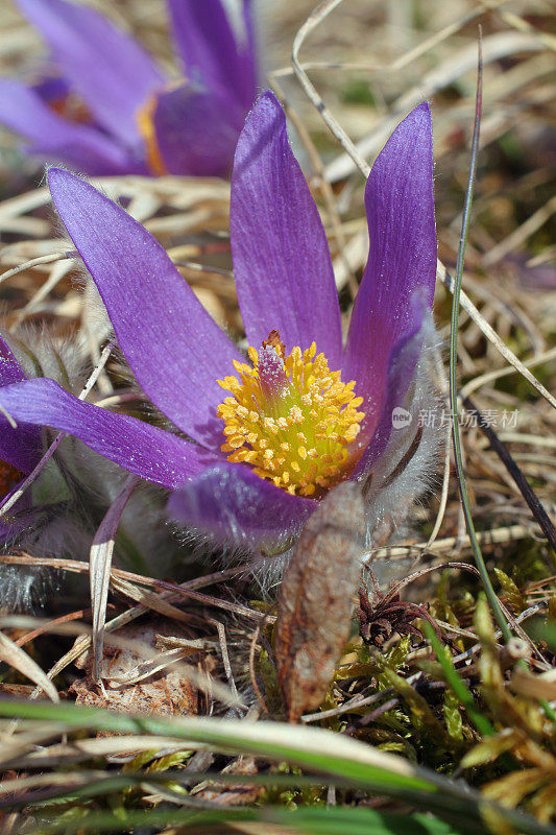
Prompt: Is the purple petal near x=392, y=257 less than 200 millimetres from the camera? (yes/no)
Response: yes

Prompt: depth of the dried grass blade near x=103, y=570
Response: 104 millimetres

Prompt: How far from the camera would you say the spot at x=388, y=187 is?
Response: 105 millimetres

